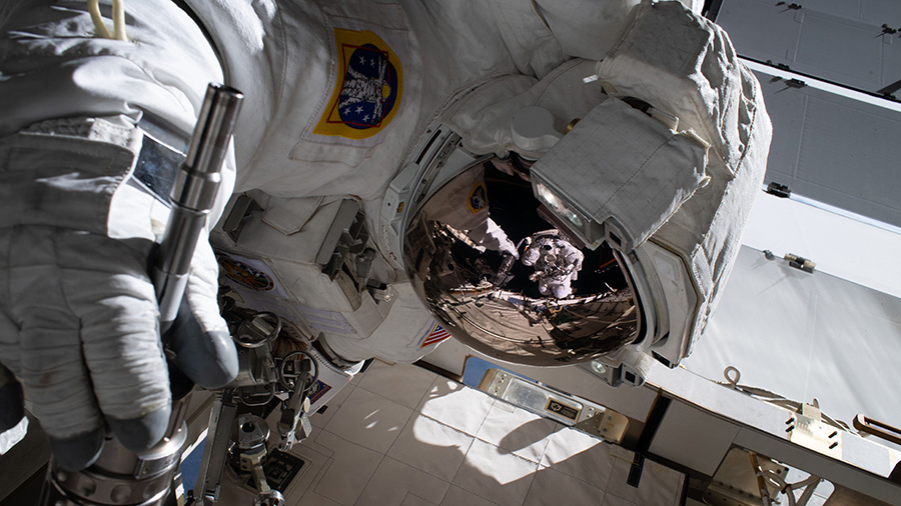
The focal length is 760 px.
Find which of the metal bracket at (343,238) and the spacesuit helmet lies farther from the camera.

metal bracket

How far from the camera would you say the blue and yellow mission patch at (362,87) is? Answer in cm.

77.8

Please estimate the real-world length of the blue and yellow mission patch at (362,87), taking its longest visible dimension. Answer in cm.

11.1

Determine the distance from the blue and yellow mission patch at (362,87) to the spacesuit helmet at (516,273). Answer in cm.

25.0

